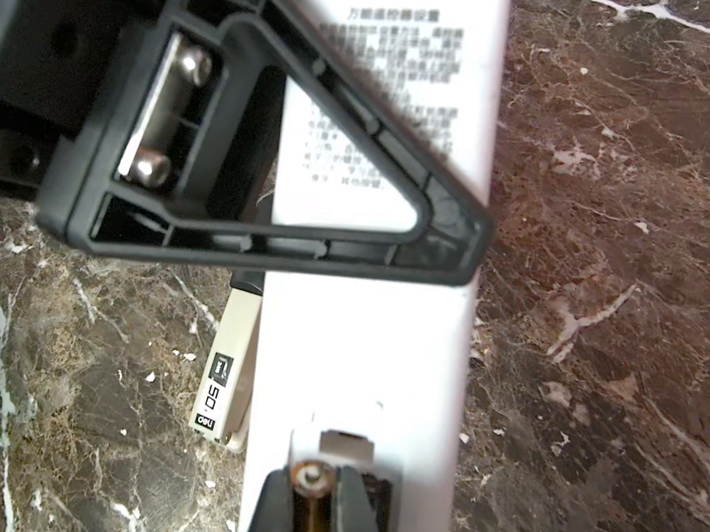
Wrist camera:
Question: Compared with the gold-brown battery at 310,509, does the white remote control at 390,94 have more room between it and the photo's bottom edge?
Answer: yes

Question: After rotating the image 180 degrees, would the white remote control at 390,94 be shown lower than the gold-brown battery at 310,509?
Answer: yes

